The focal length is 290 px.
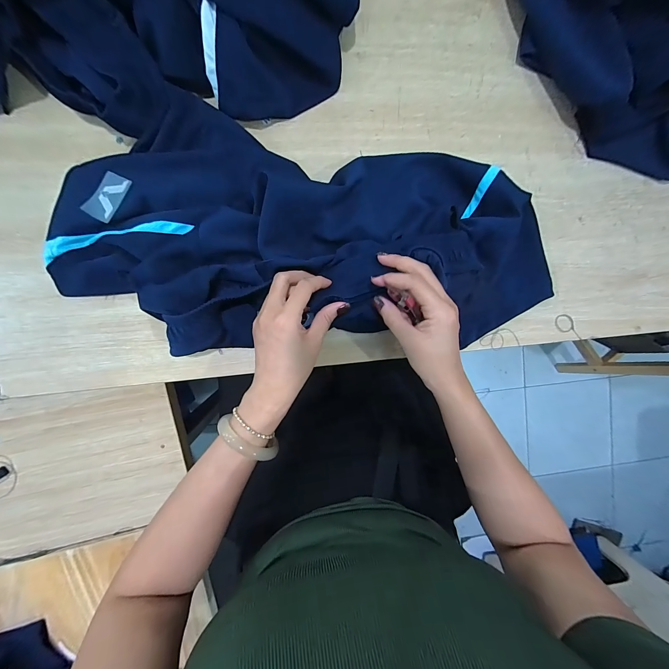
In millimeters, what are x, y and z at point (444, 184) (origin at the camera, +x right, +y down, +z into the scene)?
(133, -183, 355)

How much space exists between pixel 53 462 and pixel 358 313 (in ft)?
1.467

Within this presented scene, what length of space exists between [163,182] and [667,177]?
0.642 meters

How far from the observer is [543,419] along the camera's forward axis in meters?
1.262

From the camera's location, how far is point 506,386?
1.242m

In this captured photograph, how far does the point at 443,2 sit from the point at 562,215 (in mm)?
301

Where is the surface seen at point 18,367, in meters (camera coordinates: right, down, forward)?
(-0.366, 0.039, 0.339)

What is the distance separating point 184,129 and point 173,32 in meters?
0.077

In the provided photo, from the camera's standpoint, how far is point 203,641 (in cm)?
20.3

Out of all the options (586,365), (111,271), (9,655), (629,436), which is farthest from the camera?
(629,436)

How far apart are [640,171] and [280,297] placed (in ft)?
1.673

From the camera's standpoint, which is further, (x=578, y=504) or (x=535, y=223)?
(x=578, y=504)

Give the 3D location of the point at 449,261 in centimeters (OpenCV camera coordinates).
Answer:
(13.3, -8.3, 33.6)

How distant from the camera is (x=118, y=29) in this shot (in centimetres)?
27.4

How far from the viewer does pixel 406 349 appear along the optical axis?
12.00 inches

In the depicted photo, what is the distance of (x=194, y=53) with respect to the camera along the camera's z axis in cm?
29.0

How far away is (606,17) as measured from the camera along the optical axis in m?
0.315

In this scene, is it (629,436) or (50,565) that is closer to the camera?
(50,565)

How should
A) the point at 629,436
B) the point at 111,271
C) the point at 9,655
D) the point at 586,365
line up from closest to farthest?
1. the point at 111,271
2. the point at 9,655
3. the point at 586,365
4. the point at 629,436

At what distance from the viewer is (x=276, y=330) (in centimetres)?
28.3

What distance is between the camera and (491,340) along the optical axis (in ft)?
1.290

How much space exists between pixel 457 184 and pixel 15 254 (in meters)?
0.523

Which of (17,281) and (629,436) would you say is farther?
(629,436)
